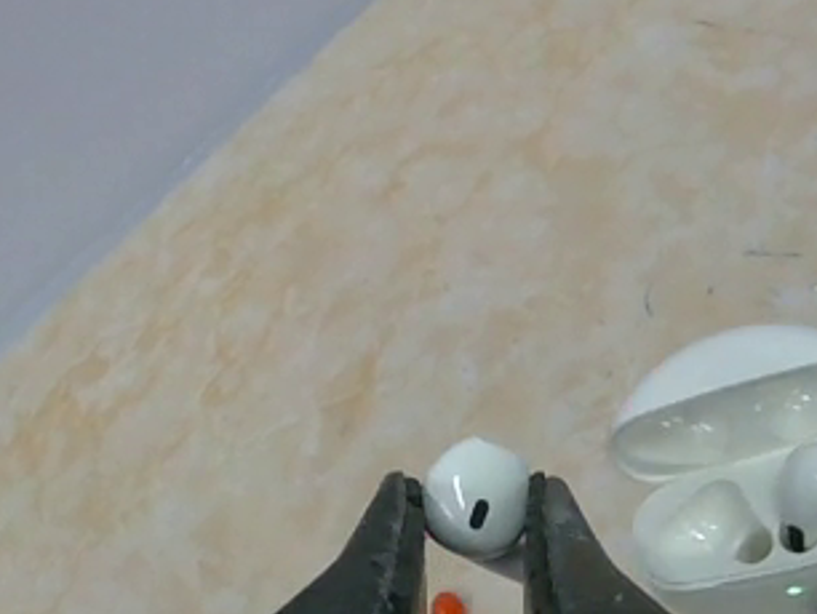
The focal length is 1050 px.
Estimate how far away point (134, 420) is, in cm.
56.6
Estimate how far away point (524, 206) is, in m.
0.52
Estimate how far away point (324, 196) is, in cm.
60.0
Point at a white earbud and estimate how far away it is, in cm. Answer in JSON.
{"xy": [476, 487], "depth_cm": 13.9}
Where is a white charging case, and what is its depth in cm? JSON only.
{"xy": [714, 420], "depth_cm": 16.7}
